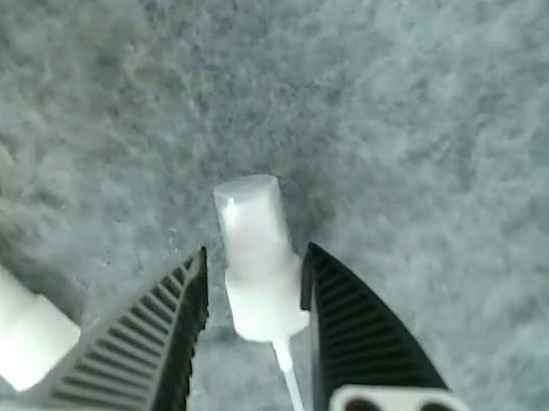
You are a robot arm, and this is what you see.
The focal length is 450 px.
| Distance (the thin tube near x=292, y=396, the spot at x=59, y=185) | 108 millimetres |
| greater camera distance (the thin tube near x=292, y=396, the nearby capped bottle near x=2, y=316) | the thin tube |
| measured depth of the spot at x=154, y=240 | 144 millimetres |
| the spot at x=64, y=156 vs the spot at x=326, y=377 nearer camera | the spot at x=326, y=377 |
| the spot at x=215, y=211 depth (from camera) | 142 millimetres |
| true distance the nearby capped bottle near x=2, y=316 to the spot at x=524, y=124 | 167 millimetres |
| range to the spot at x=524, y=124 | 138 millimetres |
| depth at the spot at x=59, y=185 | 138 millimetres |
